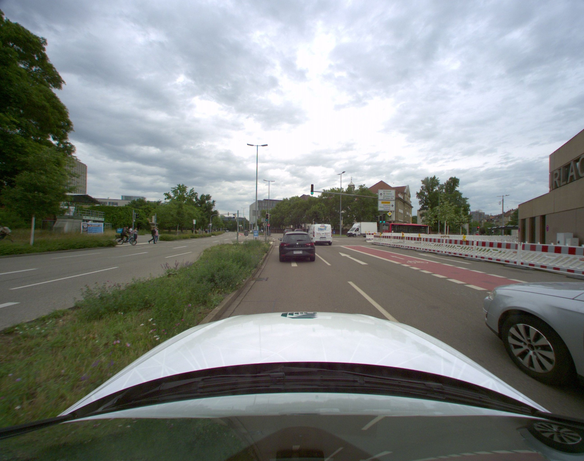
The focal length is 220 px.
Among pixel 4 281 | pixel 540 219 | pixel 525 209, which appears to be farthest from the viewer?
pixel 525 209

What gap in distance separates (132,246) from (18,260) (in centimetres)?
1001

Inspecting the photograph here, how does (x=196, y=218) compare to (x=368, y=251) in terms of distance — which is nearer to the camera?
(x=368, y=251)

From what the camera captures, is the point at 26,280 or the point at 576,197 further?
the point at 576,197

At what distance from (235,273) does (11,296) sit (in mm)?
4862

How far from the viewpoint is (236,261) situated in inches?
270

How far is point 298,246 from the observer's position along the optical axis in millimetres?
9535

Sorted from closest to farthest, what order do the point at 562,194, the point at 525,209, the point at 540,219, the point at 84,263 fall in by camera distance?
1. the point at 84,263
2. the point at 562,194
3. the point at 540,219
4. the point at 525,209

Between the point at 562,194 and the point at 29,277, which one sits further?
the point at 562,194

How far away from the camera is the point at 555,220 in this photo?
16.5m

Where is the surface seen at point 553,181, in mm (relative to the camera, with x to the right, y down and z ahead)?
(19832, -3625, 16803)

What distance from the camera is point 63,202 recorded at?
1587 centimetres

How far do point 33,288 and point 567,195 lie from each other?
27.1 m

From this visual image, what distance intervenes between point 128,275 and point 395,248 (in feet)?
58.2

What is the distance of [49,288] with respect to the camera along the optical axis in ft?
17.8

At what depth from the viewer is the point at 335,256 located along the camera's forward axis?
486 inches

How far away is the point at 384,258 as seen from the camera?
37.4 feet

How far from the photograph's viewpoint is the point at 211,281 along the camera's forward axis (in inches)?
203

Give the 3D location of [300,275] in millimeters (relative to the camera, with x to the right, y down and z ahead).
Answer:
(150, 1586, 7558)

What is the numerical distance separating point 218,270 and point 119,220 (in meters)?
54.6

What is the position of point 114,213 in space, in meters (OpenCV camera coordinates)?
(-38.74, -3.24, 46.64)

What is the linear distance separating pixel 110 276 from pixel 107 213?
52.4 m

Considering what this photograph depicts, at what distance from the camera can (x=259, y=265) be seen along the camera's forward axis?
8.39m
